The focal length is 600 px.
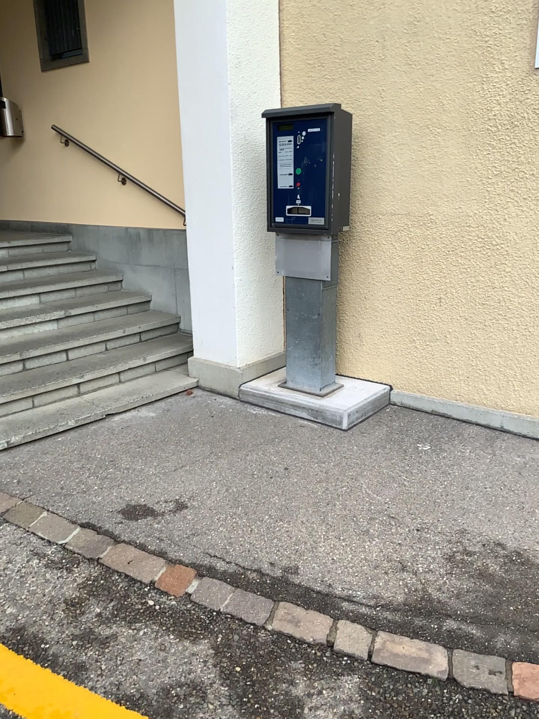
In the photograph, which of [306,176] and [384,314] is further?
[384,314]

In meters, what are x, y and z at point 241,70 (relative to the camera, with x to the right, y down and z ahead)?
(-0.16, -1.65, 3.50)

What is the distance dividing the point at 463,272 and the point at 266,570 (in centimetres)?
205

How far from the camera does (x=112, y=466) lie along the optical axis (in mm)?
3047

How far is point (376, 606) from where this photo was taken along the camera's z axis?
2092 millimetres

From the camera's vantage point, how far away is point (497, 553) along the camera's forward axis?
93.1 inches

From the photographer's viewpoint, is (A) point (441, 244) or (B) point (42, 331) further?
(B) point (42, 331)

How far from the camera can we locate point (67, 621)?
206 centimetres

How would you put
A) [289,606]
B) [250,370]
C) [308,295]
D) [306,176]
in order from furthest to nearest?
[250,370] > [308,295] > [306,176] > [289,606]

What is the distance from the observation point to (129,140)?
4.70 metres

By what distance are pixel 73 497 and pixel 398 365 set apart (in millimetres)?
2118

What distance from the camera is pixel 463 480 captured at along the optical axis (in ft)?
9.57

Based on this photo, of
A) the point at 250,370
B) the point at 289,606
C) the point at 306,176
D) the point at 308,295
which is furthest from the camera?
the point at 250,370

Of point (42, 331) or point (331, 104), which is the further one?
point (42, 331)

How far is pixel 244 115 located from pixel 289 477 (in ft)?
7.04

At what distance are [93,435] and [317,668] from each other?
6.43ft

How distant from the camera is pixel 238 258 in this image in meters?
3.75

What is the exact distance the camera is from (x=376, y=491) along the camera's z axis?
283cm

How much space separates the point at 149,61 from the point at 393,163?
215 centimetres

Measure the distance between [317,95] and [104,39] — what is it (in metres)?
2.00

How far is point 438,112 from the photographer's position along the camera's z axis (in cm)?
330

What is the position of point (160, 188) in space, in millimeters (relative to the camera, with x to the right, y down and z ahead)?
(-839, -1265, 4621)

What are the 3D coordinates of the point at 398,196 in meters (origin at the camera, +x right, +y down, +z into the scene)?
(0.78, -0.92, 3.55)
